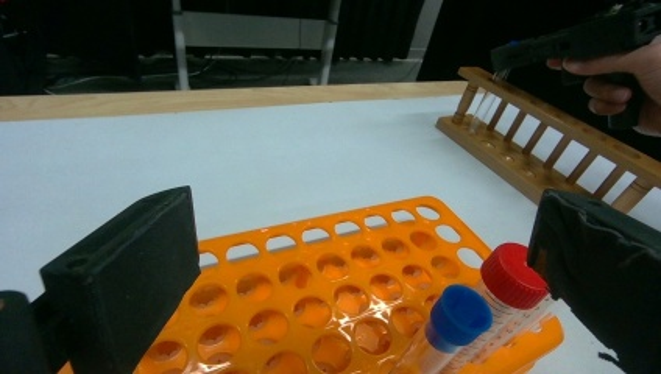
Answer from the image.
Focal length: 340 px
- For this photo, is the red-capped tube at pixel <512, 276> or the spot at <599, 61> closer to the camera?
- the red-capped tube at pixel <512, 276>
- Check: the spot at <119, 89> nearer than 100 centimeters to camera? Answer yes or no.
- no
- Which object, the spot at <351, 349> or the spot at <153, 117>, has more distance to the camera?
- the spot at <153, 117>
- Range to the spot at <404, 80>?
- 240.5 centimeters
